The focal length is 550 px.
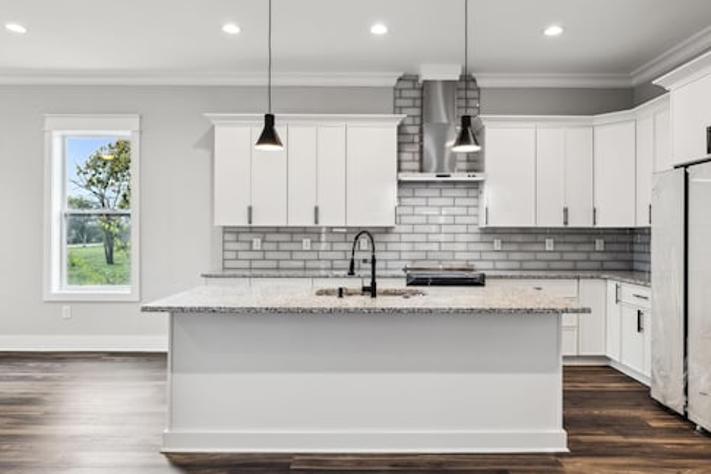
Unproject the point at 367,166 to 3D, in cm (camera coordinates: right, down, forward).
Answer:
(12, -69, 532)

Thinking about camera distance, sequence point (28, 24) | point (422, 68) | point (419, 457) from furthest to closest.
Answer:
point (422, 68) → point (28, 24) → point (419, 457)

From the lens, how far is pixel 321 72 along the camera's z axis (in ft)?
18.2

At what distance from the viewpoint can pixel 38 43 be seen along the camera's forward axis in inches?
191

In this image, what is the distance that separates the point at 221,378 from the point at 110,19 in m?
2.98

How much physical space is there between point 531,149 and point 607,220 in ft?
3.20

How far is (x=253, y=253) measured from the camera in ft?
18.6

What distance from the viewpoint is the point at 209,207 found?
18.8ft

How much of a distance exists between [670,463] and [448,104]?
11.9 ft

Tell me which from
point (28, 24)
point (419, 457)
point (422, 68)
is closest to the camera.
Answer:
point (419, 457)

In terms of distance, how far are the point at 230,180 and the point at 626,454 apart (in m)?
3.97

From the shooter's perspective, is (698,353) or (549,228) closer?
(698,353)

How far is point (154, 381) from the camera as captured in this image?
459cm

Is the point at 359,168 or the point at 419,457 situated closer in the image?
the point at 419,457

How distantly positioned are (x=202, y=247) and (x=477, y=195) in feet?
9.44

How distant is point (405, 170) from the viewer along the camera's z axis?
18.4 feet

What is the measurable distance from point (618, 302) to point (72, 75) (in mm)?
5754

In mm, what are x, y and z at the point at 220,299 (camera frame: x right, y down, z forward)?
(-751, 345, 3099)

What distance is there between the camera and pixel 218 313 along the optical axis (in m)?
3.07

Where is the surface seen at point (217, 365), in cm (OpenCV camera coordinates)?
(-77, 71, 310)

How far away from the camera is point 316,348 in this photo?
3.09 meters

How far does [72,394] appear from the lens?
13.9 feet

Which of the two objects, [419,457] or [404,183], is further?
[404,183]
